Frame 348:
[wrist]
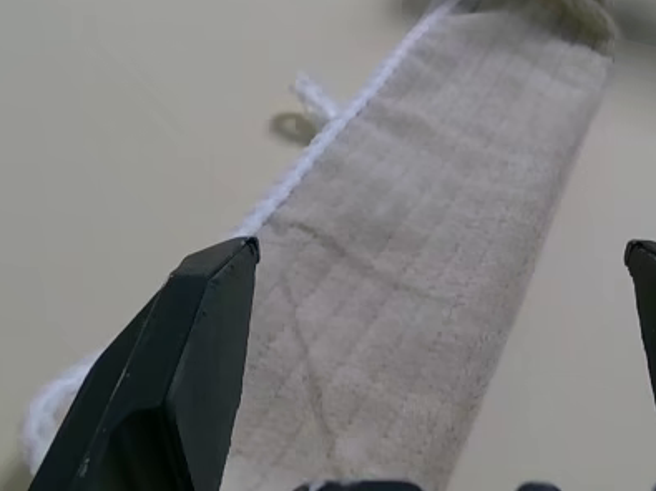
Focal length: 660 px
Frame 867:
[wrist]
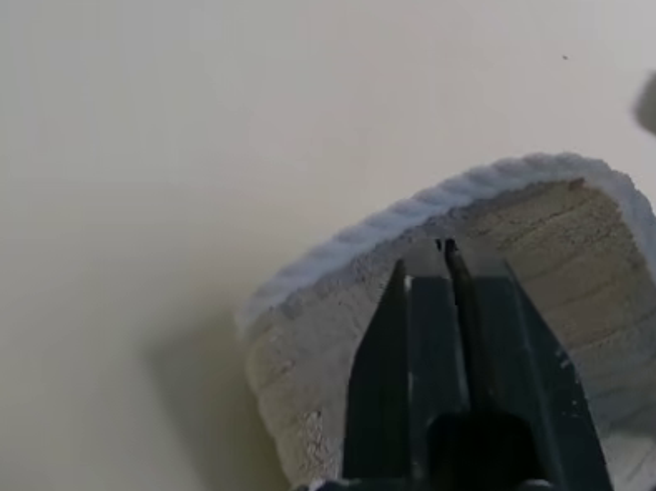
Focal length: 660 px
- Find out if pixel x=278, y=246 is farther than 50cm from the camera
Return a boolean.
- False
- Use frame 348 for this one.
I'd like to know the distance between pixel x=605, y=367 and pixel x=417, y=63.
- 18.9cm
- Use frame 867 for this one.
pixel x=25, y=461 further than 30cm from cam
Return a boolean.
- False
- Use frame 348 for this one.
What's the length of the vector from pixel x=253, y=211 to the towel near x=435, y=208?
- 7.7cm
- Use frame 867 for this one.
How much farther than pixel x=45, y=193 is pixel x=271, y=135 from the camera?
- 5.4cm
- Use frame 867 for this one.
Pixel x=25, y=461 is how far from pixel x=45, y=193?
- 9.6cm
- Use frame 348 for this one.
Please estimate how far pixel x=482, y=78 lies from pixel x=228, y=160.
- 13.8cm
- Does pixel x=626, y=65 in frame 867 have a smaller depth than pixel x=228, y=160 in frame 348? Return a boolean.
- False
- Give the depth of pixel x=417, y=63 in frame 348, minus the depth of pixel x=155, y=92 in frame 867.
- 5.7cm
